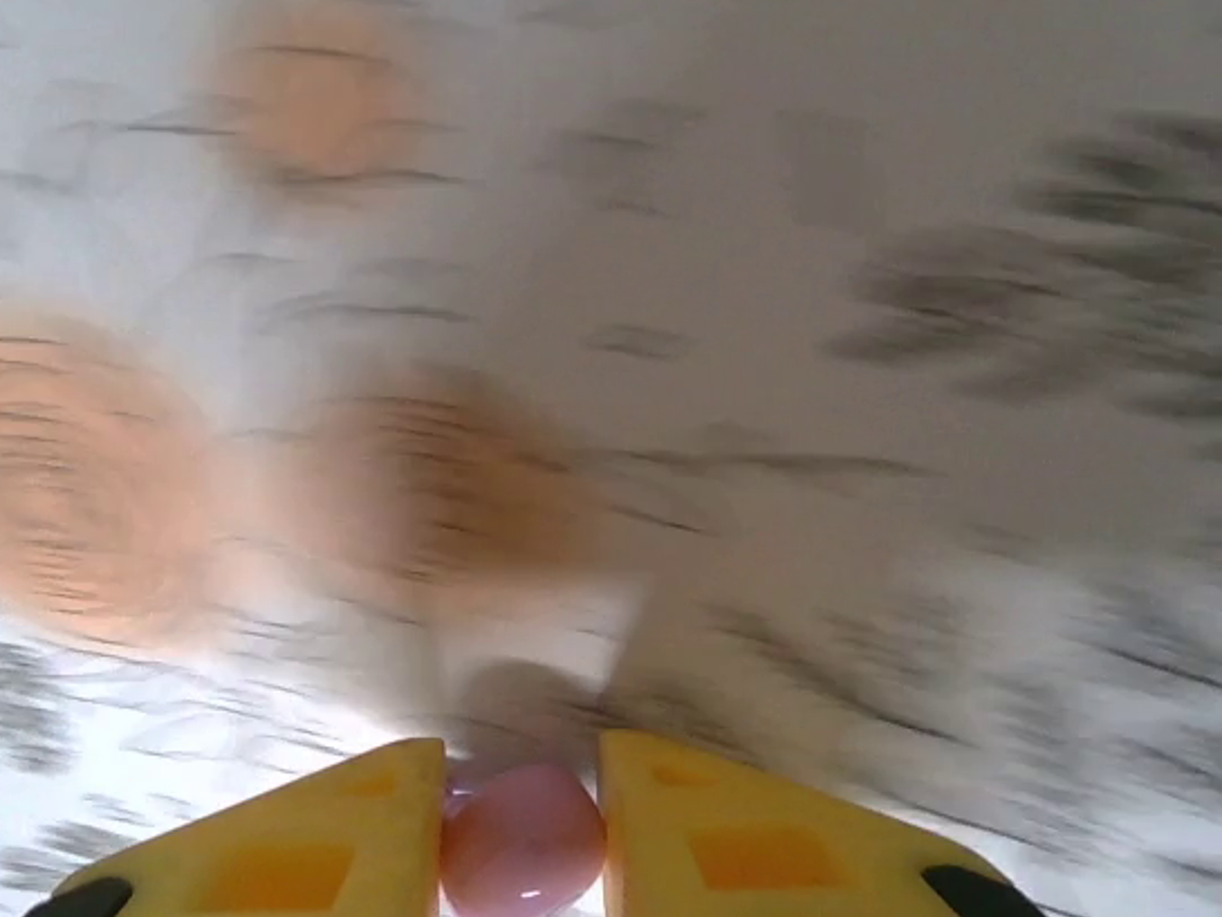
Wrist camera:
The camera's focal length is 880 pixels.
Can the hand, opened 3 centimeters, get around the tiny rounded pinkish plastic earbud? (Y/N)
Y
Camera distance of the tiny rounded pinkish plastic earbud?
About 8.6 centimeters
